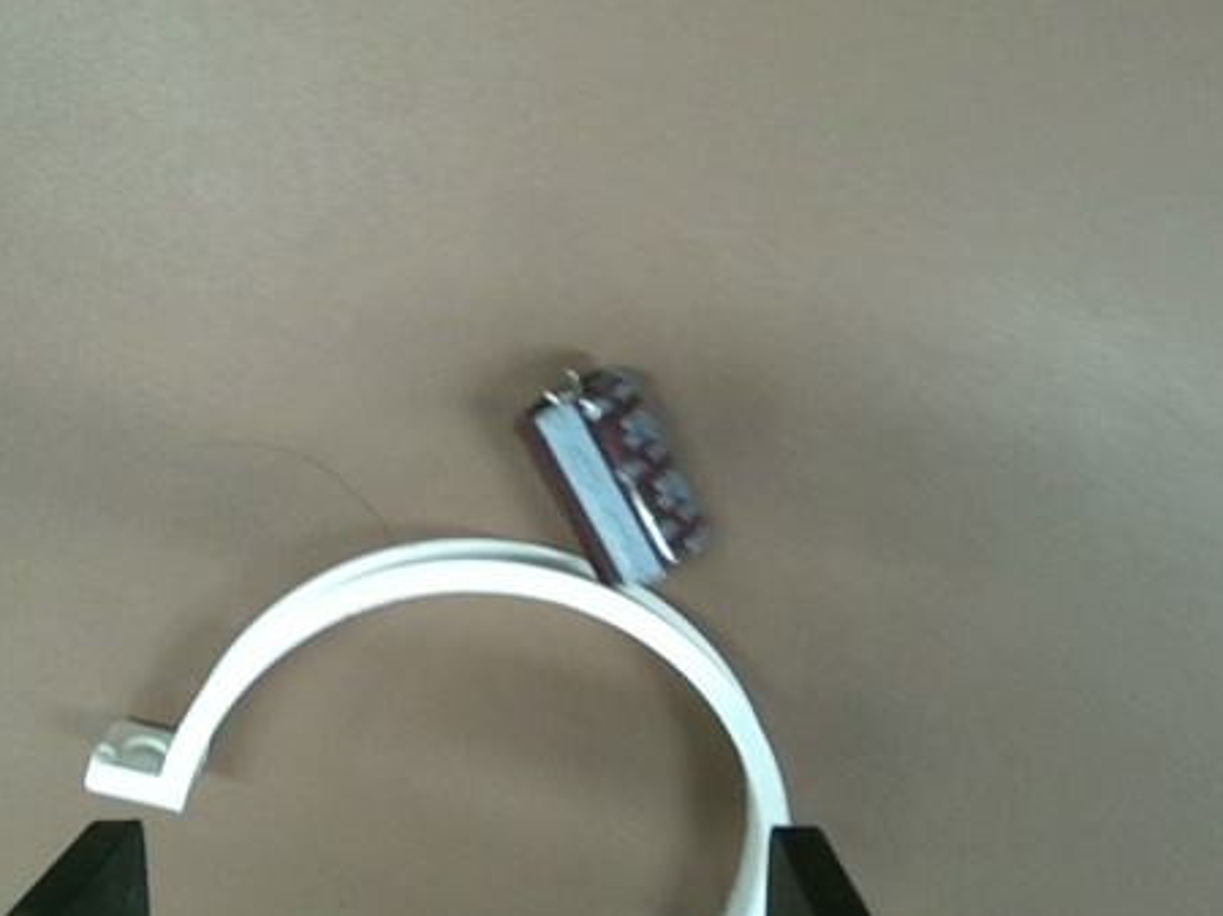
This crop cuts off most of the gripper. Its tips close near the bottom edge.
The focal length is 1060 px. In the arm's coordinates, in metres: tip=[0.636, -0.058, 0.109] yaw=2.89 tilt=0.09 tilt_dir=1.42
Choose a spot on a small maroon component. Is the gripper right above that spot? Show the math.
Small maroon component: pixel (607, 474)
Where the gripper would land: (479, 640)
Offset right in the picture ≈ 0.032 m
Offset up in the picture ≈ 0.049 m
Picture right, in the arm's axes = (cos(yaw), sin(yaw)) = (cos(2.89), sin(2.89)) = (-0.969, 0.249)
Picture up, in the arm's axes = (-sin(yaw), cos(yaw)) = (-0.249, -0.969)
Move = offset right * picture right + offset up * picture up = 0.032 * (-0.969, 0.249) + 0.049 * (-0.249, -0.969) = (-0.043, -0.040) m
New position = tip + move = (0.636, -0.058) + (-0.043, -0.040) = (0.593, -0.098) m
Length of the move = sqrt((-0.043)^2 + (-0.040)^2) = 0.059 m
Lined up (within 0.02 m)? 0.059 >= 0.02, so no
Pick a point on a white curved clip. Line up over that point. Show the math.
White curved clip: pixel (460, 583)
Where the gripper would land: (479, 640)
Offset right in the picture ≈ -0.003 m
Offset up in the picture ≈ 0.023 m
Picture right, in the arm's axes = (cos(yaw), sin(yaw)) = (cos(2.89), sin(2.89)) = (-0.969, 0.249)
Picture up, in the arm's axes = (-sin(yaw), cos(yaw)) = (-0.249, -0.969)
Move = offset right * picture right + offset up * picture up = -0.003 * (-0.969, 0.249) + 0.023 * (-0.249, -0.969) = (-0.003, -0.023) m
New position = tip + move = (0.636, -0.058) + (-0.003, -0.023) = (0.633, -0.081) m
Length of the move = sqrt((-0.003)^2 + (-0.023)^2) = 0.023 m
Lined up already (within 0.02 m)? 0.023 >= 0.02, so no
